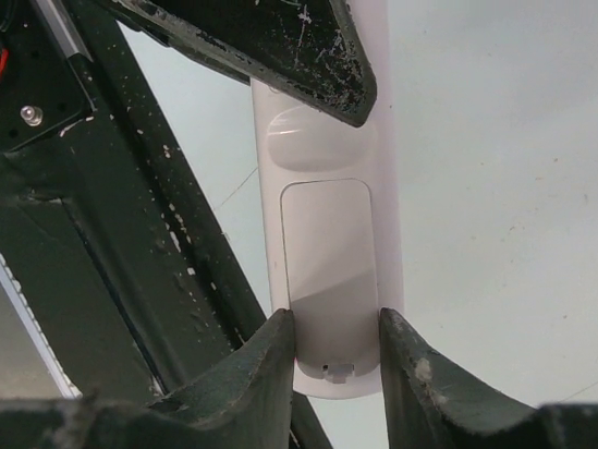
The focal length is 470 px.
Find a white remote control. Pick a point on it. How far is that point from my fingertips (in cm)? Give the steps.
Where the fingertips would meet: pixel (337, 317), depth ≈ 14.9 cm
White remote control: pixel (327, 162), depth ≈ 14.1 cm
Ahead = object depth − fingertip depth = 14.1 − 14.9 = -0.8 cm
Right of the fingertips ≈ -0.3 cm
Down from the fingertips ≈ -4.7 cm
Straight-line distance = √(ahead² + right² + down²) = √((-0.8)² + (-0.3)² + (-4.7)²) = 4.8 cm
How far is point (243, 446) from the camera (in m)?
0.07
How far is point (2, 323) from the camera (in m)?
0.34
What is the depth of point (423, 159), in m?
0.33
